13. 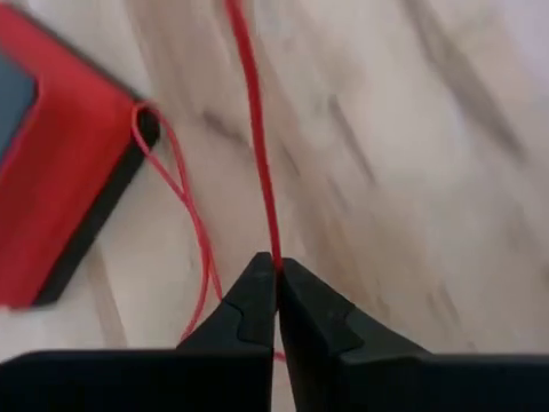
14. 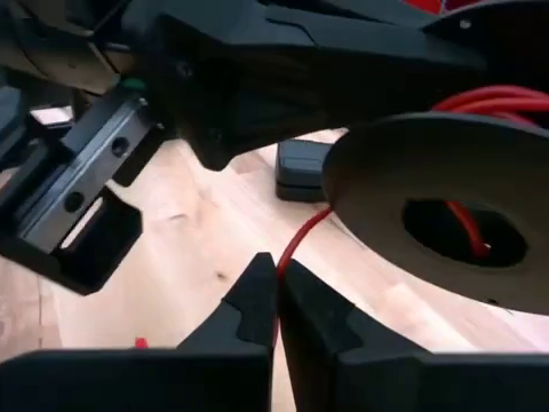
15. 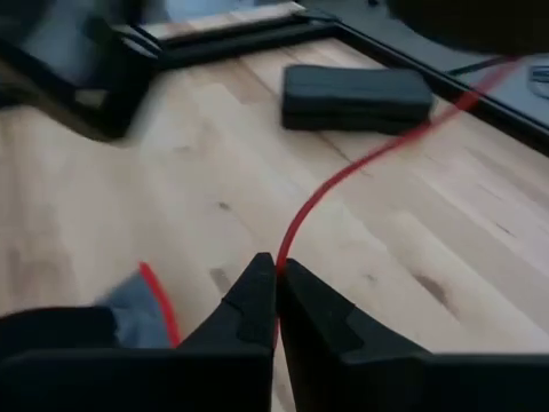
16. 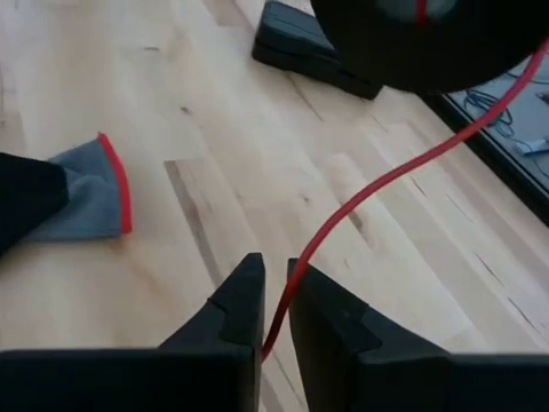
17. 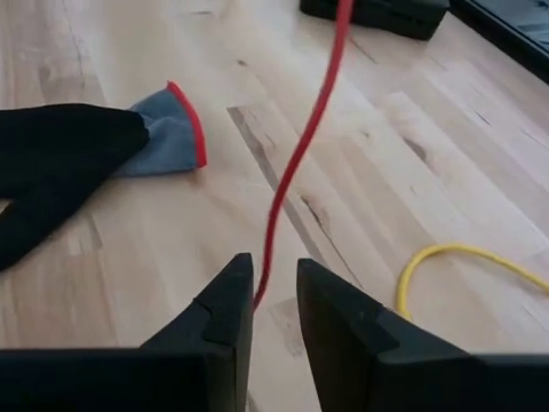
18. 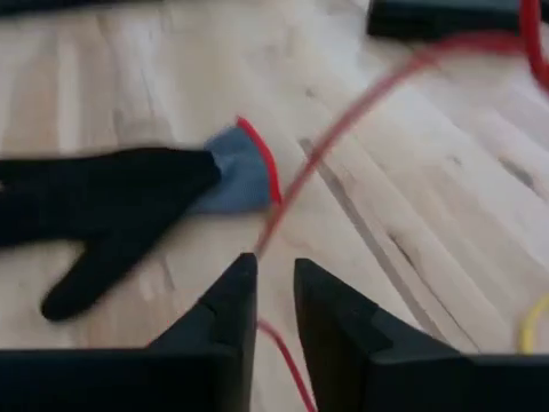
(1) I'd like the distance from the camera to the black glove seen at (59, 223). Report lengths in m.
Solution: 0.211
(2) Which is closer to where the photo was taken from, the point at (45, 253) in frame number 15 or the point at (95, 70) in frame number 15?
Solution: point at (95, 70) in frame number 15
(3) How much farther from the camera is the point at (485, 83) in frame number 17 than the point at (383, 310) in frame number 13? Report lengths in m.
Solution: 0.269
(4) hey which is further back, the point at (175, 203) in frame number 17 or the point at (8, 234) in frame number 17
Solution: point at (175, 203) in frame number 17
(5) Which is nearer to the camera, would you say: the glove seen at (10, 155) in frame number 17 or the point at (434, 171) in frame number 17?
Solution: glove seen at (10, 155) in frame number 17
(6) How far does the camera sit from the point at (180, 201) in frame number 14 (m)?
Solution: 0.395
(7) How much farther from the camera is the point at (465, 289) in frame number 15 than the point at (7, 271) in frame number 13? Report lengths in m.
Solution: 0.139
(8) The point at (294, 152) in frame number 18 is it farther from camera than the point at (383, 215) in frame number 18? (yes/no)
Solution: Yes
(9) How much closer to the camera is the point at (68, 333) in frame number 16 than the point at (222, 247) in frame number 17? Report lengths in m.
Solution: 0.039
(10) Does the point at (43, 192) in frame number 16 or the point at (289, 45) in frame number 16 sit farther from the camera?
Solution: point at (289, 45) in frame number 16
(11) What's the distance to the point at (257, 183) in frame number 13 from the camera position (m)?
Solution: 0.145
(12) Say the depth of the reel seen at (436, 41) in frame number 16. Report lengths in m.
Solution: 0.105
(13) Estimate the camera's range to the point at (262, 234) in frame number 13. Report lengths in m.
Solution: 0.143
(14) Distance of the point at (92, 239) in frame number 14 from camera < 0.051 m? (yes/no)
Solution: No
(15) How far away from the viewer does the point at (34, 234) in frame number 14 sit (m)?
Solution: 0.089
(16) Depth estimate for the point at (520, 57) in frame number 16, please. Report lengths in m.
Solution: 0.094
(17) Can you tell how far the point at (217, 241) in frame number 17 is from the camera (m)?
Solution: 0.224
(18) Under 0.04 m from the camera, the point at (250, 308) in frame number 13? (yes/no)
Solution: No
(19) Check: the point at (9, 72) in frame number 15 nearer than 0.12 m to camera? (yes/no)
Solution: Yes
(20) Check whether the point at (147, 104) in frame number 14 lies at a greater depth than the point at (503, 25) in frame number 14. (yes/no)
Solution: Yes
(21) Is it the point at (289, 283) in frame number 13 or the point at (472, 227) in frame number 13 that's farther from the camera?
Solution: point at (472, 227) in frame number 13
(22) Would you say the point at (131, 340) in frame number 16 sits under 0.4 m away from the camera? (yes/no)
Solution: Yes
